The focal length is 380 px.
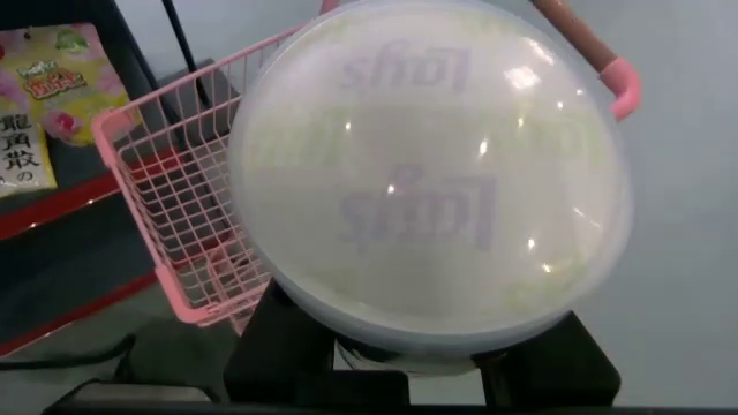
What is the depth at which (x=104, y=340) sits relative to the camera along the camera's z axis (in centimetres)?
99.3

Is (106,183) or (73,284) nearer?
(106,183)

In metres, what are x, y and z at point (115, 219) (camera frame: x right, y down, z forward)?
(-0.647, 0.017, 0.993)

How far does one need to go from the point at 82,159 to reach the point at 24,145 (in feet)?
0.267

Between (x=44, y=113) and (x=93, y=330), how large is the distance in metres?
0.639

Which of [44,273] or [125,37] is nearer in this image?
[125,37]

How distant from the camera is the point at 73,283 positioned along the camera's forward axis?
3.076 feet

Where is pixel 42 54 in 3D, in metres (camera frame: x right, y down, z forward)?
(-0.458, -0.226, 0.543)

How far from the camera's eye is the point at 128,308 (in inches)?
40.16

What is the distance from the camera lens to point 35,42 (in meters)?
0.535

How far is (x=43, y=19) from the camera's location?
658 mm

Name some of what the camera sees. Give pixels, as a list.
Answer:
- chip can [427,183]

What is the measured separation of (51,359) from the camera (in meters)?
0.961

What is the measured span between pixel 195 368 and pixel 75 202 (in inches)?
22.09

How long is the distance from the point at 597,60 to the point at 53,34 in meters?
0.721

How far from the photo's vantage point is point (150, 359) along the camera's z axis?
100.3 cm

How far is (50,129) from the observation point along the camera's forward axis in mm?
628

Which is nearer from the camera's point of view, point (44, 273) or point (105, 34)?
point (105, 34)
